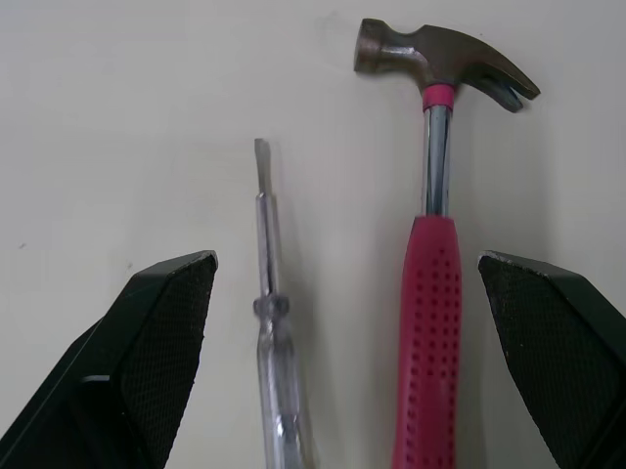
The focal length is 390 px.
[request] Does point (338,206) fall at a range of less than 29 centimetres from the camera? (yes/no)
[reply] Yes
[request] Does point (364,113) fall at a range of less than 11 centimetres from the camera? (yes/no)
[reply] No
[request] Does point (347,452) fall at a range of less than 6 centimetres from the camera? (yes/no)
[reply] No
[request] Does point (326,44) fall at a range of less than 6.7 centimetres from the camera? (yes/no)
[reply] No
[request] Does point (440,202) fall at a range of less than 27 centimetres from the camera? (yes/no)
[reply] Yes
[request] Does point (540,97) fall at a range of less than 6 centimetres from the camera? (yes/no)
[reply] No
